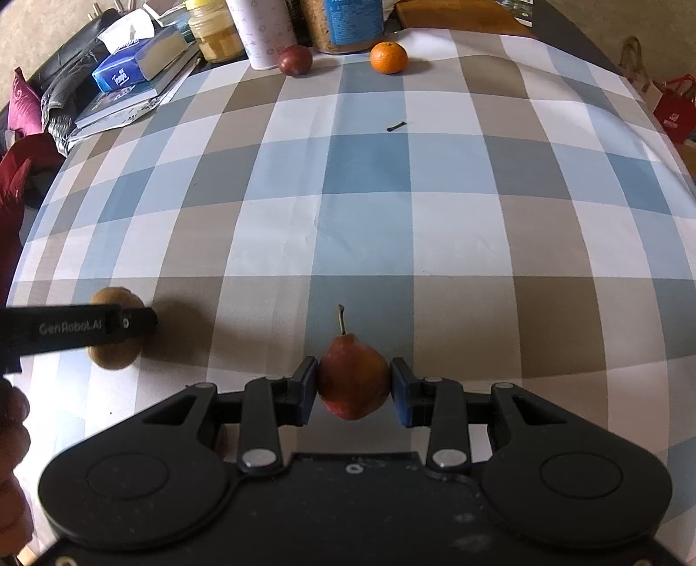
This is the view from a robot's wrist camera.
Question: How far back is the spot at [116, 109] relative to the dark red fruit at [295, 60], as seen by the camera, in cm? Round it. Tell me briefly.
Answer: 8 centimetres.

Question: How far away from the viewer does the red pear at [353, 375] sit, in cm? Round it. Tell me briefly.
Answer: The red pear at [353, 375] sits about 13 centimetres away.

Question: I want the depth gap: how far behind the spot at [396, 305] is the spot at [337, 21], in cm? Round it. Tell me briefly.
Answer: Roughly 7 centimetres.

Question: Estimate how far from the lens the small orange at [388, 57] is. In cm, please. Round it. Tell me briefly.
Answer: It's about 26 centimetres away.

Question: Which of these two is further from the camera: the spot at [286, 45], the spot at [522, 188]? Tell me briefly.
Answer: the spot at [286, 45]

